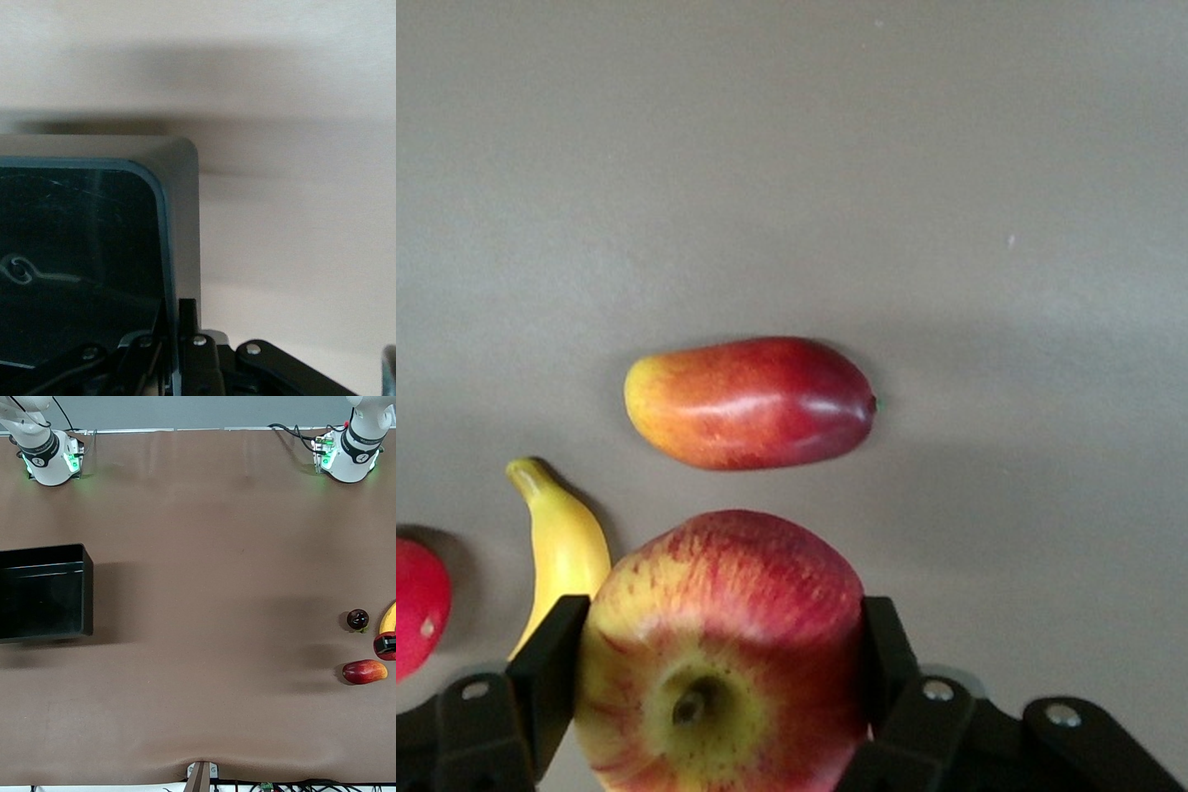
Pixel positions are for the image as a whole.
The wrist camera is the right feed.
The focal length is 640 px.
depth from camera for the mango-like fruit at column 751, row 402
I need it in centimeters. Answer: 29.2 cm
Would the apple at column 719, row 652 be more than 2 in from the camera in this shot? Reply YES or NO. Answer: YES
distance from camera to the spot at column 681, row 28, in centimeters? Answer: 32.2 cm
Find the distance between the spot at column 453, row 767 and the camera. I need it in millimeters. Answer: 83 mm
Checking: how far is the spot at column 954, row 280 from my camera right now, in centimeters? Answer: 34.2 cm
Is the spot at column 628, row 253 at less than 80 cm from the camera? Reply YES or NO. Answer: YES
